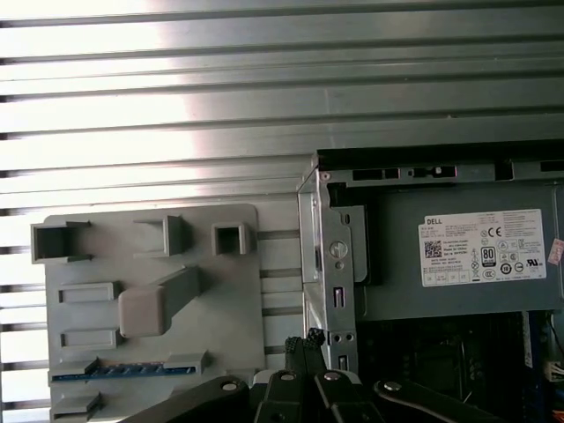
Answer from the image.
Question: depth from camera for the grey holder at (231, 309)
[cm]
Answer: 35.7 centimetres

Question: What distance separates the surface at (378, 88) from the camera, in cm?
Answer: 37.3 centimetres

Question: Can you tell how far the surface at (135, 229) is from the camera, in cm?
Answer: 35.6 centimetres

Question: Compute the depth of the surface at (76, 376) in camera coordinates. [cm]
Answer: 32.7 centimetres

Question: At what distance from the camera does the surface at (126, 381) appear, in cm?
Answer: 35.1 centimetres

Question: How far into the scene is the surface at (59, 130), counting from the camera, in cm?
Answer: 36.5 centimetres

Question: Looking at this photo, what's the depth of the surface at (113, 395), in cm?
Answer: 35.0 centimetres

